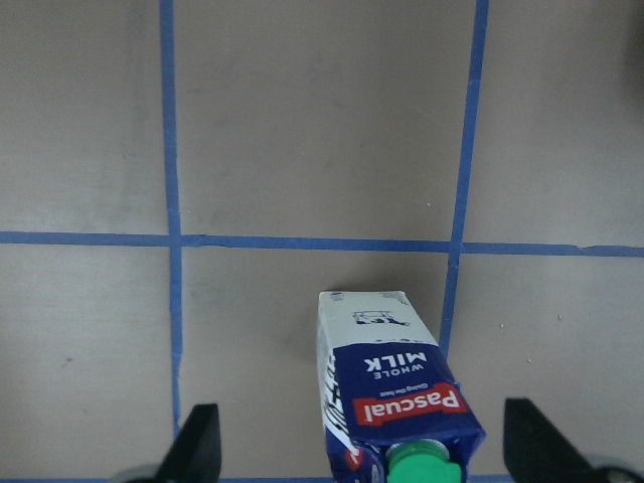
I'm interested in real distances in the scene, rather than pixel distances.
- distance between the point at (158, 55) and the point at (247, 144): 9.1 cm.
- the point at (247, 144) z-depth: 36.9 cm.
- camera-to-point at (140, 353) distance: 40.8 cm.
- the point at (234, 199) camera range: 38.0 cm.
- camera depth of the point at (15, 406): 41.3 cm.
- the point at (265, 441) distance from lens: 43.9 cm.
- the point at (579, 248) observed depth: 40.9 cm.
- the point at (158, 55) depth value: 34.9 cm.
